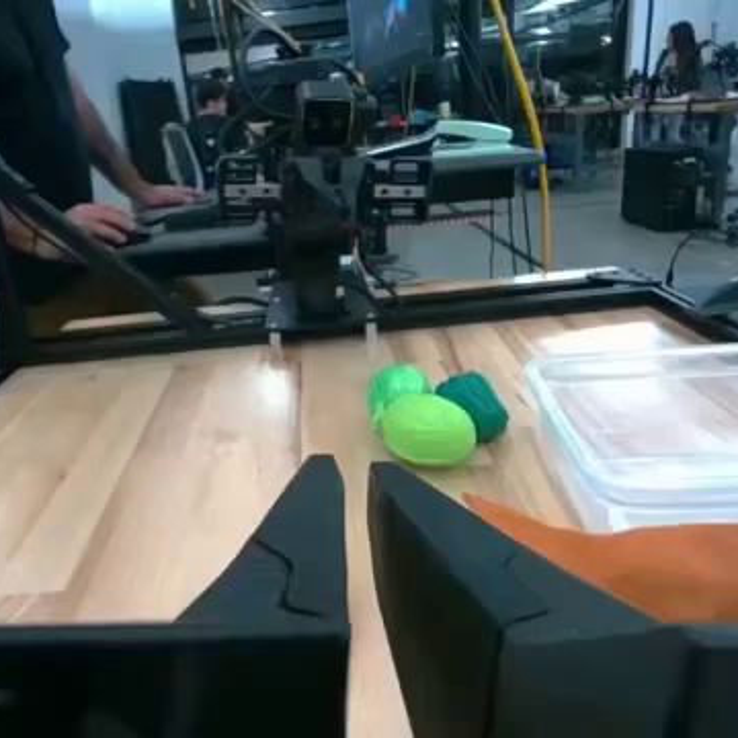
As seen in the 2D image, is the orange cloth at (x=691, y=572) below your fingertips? Yes.
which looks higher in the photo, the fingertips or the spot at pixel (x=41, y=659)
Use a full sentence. The fingertips are higher in the photo.
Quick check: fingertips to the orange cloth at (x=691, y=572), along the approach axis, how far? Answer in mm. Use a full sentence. Measured along the approach axis, the fingertips are short of the orange cloth at (x=691, y=572) by 123 millimetres.
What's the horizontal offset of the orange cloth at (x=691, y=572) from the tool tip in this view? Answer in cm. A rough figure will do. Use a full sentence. Seen from the wrist camera, the orange cloth at (x=691, y=572) is offset from the fingertips by 15 centimetres to the right.
